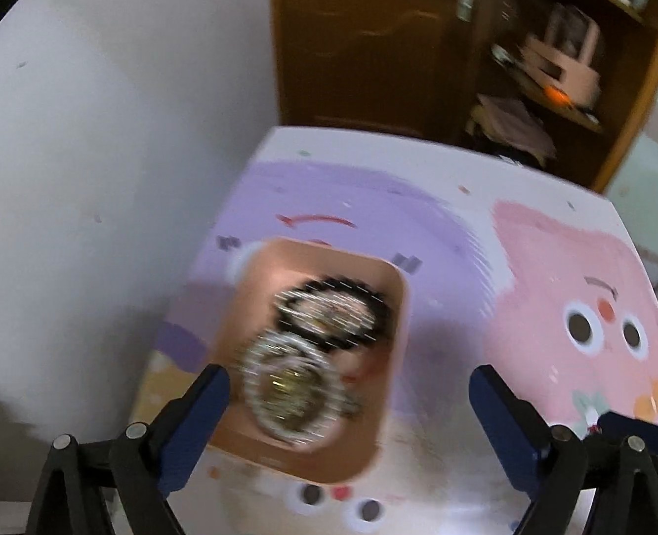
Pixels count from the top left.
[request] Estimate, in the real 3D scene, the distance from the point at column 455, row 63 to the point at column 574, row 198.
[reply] Around 1004 millimeters
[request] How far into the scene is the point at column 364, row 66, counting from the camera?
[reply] Around 1155 millimeters
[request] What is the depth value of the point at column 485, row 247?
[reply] Around 317 millimeters
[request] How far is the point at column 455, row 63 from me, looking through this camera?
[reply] Around 1024 millimeters
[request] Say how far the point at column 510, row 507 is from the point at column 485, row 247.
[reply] Around 274 millimeters
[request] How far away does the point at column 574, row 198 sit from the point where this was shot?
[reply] Around 393 millimeters
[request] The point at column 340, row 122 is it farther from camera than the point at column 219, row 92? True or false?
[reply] True
